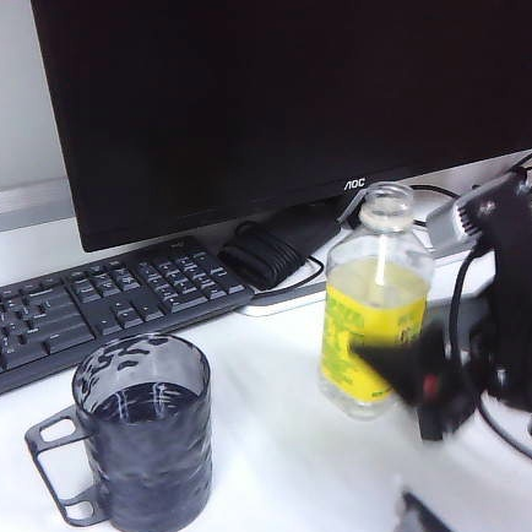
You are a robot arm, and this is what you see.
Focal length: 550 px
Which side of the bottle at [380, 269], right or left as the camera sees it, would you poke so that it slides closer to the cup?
right

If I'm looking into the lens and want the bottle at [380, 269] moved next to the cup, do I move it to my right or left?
right

